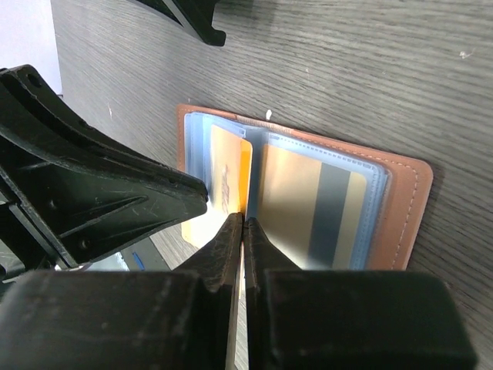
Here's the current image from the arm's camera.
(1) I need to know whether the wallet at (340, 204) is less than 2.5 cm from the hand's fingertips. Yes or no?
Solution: no
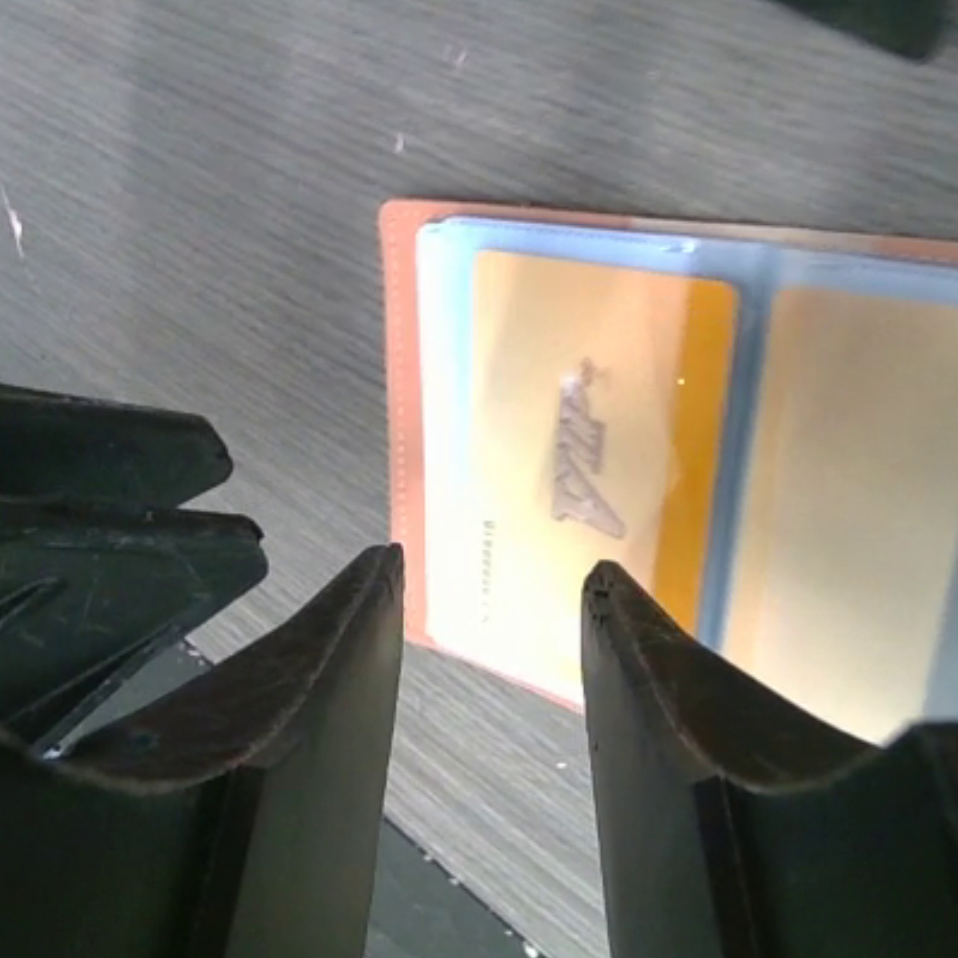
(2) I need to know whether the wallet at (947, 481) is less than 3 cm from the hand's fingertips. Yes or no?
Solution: no
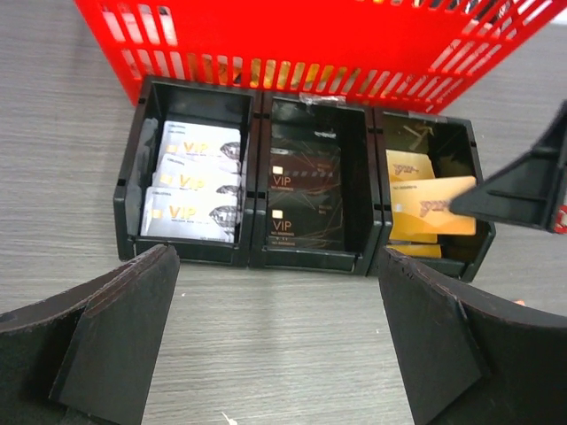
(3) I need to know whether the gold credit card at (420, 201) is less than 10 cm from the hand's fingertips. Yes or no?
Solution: no
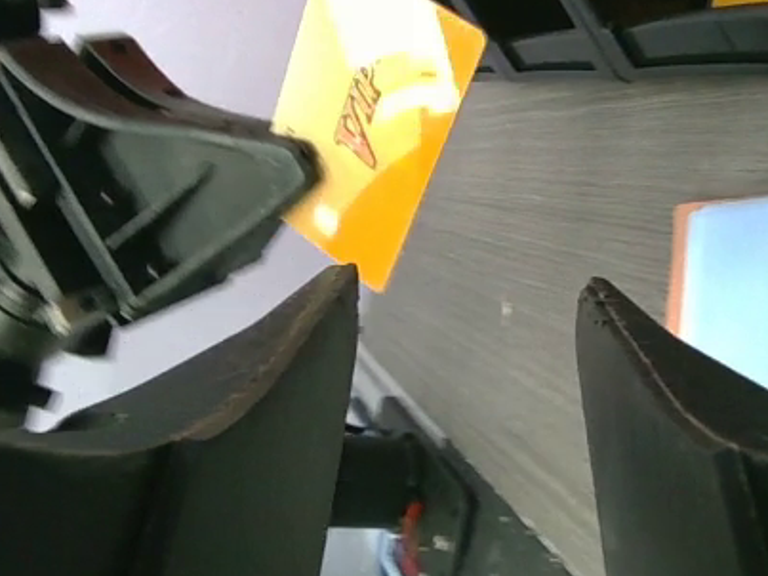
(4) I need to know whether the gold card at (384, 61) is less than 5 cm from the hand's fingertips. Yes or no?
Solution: no
